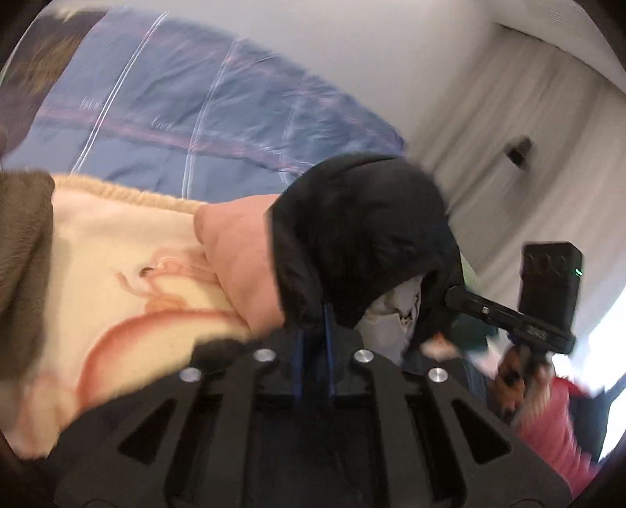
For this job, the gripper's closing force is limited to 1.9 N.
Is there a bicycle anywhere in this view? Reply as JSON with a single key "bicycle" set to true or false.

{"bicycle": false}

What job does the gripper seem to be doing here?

handling clothes or bedding

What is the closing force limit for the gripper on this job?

1.9 N

Give me the range from the camera to the blue plaid cover at <188, 110>. No need to be exact.

22 inches

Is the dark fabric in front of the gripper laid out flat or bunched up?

bunched up

Check if the white wall at <352, 47> is closer to camera than the cream blanket at <117, 254>.

No

